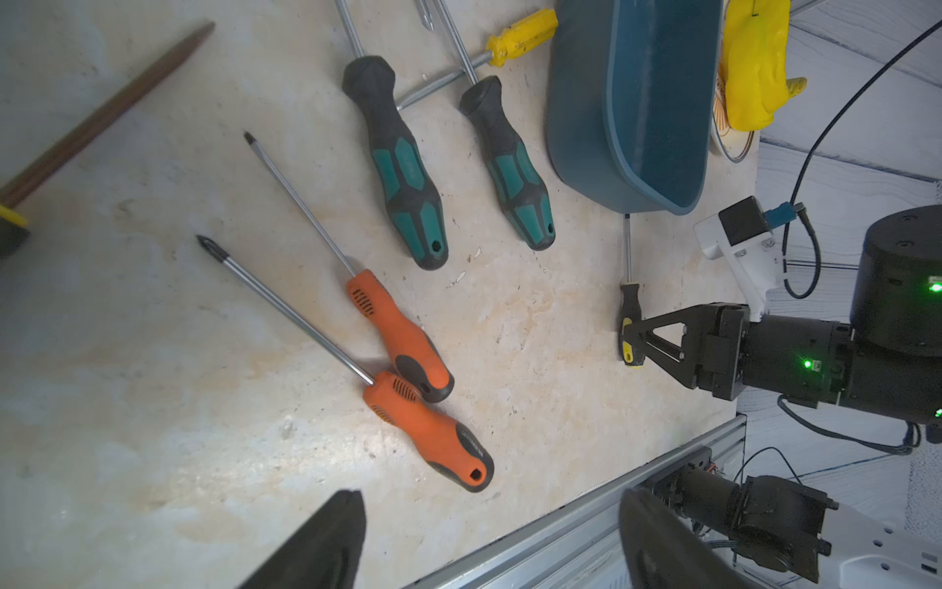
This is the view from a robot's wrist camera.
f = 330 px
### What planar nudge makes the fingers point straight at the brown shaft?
Left by 13.4 centimetres / up by 9.8 centimetres

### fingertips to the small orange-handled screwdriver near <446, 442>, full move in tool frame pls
Left by 2.0 centimetres / down by 6.4 centimetres / forward by 7.8 centimetres

